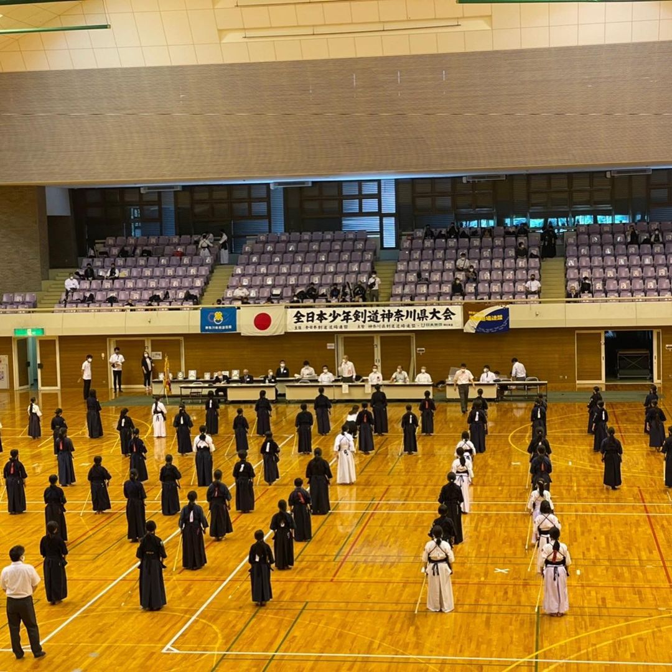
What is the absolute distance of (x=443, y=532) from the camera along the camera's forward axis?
14883 mm

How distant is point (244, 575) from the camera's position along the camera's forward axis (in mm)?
15531

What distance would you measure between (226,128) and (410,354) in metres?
10.5

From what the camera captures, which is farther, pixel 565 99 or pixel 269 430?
pixel 565 99

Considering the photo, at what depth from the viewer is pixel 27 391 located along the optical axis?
3934 centimetres

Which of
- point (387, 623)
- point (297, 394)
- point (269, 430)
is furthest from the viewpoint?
point (297, 394)

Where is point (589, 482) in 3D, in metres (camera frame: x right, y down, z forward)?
(5.26, 3.04, 21.25)

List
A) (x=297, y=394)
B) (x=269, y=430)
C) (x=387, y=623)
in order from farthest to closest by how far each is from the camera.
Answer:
(x=297, y=394), (x=269, y=430), (x=387, y=623)

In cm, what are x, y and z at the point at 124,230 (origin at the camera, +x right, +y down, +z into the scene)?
(-948, -473, 4597)

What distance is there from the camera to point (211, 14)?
35.6m

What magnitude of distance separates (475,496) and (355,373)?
15.3 metres

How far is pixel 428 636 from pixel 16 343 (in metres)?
29.7

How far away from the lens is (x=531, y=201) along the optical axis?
43.1 metres

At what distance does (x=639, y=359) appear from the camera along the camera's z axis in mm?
36344

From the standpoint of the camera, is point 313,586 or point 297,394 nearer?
point 313,586

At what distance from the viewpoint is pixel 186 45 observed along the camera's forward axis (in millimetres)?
36188

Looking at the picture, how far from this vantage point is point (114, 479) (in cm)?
2280

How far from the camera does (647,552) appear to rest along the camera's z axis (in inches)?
635

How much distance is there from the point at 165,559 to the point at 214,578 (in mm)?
1251

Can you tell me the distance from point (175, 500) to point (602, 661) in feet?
31.9

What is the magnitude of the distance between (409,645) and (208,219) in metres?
34.6

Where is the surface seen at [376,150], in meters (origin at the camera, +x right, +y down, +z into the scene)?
(1.42, -6.58, 36.28)

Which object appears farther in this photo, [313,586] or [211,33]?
[211,33]
